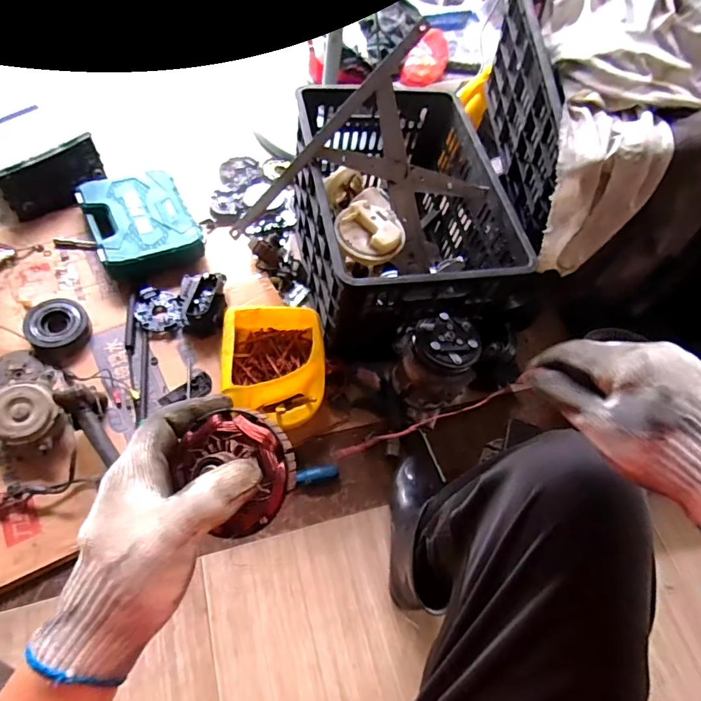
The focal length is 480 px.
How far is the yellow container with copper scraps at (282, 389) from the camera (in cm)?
86.8
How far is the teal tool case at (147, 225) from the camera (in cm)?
102.0
